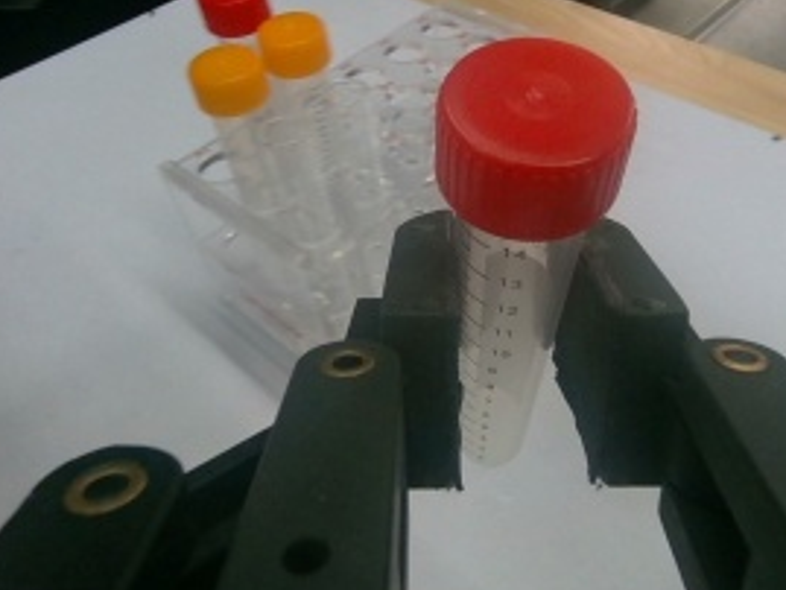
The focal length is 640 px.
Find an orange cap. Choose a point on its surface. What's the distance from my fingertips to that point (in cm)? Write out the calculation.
Where the fingertips would meet: at (511, 308), depth ≈ 11.2 cm
Orange cap: at (296, 51), depth ≈ 18.4 cm
Ahead = object depth - fingertip depth = 18.4 - 11.2 = 7.2 cm
Right of the fingertips ≈ -5.7 cm
Down from the fingertips ≈ -7.1 cm
Total distance = √(ahead² + right² + down²) = √(7.2² + (-5.7)² + (-7.1)²) = 11.6 cm
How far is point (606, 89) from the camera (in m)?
0.060
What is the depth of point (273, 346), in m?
0.261
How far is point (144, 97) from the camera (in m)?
0.378
